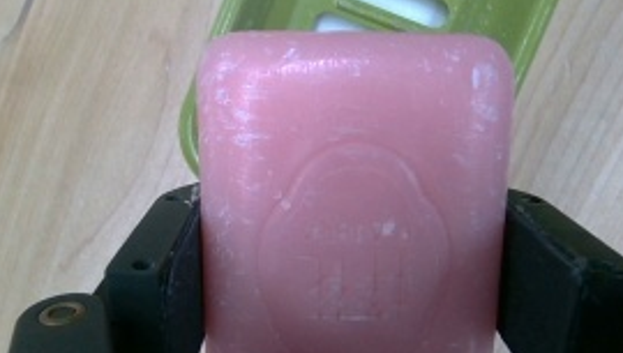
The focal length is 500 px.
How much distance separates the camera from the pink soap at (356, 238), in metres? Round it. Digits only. 0.07
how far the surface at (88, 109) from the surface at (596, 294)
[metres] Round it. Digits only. 0.18
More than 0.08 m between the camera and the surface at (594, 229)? yep
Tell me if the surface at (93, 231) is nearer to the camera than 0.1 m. nope
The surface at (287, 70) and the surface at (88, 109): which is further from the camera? surface at (88, 109)
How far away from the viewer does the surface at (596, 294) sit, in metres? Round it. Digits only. 0.06
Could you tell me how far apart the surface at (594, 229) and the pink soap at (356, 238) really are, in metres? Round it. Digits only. 0.15
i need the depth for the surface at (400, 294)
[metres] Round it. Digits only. 0.07
